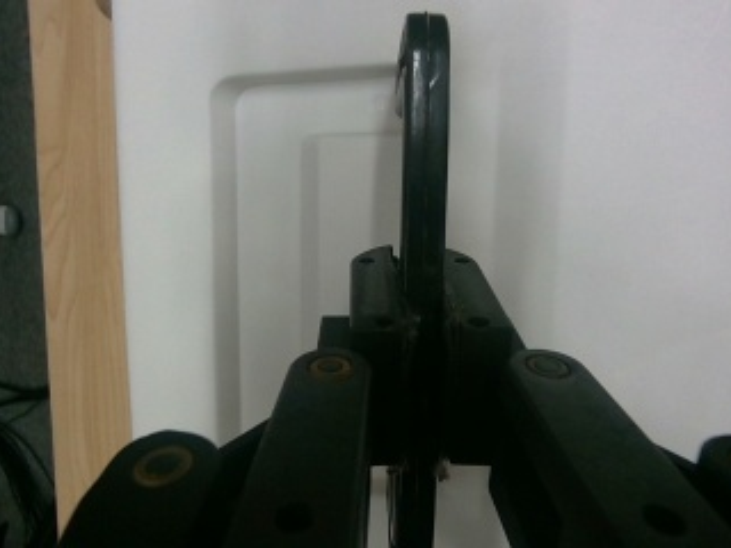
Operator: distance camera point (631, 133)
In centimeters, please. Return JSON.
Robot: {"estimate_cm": 15.0}
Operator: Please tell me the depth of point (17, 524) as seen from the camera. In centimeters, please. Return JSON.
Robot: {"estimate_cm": 123.1}
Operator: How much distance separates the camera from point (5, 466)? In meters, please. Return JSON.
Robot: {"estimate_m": 1.247}
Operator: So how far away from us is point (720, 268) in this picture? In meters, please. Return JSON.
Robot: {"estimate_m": 0.151}
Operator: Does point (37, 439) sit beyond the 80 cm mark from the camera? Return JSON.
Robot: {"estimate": true}
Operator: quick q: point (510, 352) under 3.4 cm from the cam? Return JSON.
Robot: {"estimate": false}
